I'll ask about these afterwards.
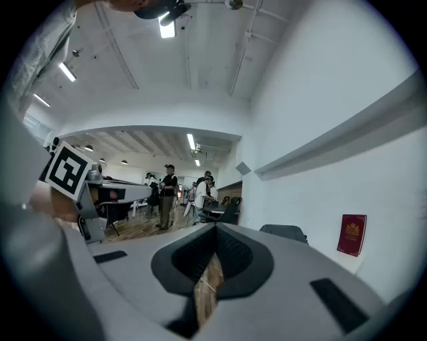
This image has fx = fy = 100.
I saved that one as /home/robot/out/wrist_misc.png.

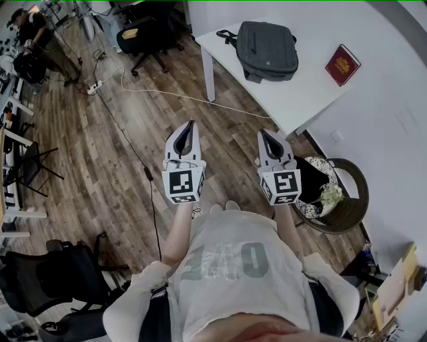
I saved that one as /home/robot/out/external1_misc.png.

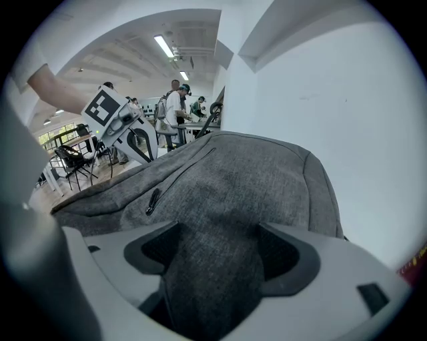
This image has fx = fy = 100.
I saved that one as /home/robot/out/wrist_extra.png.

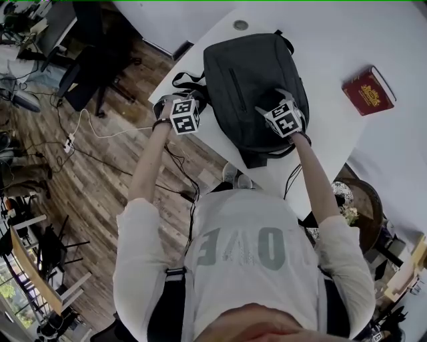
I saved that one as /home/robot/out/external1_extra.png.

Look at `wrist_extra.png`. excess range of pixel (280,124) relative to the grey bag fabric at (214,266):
14 inches
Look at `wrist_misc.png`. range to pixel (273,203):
45 inches
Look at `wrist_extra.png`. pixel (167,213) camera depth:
4 inches
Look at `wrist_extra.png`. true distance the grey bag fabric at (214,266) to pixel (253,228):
2 inches
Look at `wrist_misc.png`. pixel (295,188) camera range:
33 inches
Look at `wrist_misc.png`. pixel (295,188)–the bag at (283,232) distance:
19 inches
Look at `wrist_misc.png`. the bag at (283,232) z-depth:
23 inches
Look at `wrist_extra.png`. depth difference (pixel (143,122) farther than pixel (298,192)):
3 inches
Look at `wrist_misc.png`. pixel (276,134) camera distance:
40 inches
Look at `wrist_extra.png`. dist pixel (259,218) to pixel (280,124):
20 inches
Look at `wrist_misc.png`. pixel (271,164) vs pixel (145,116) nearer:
Pixel (271,164)
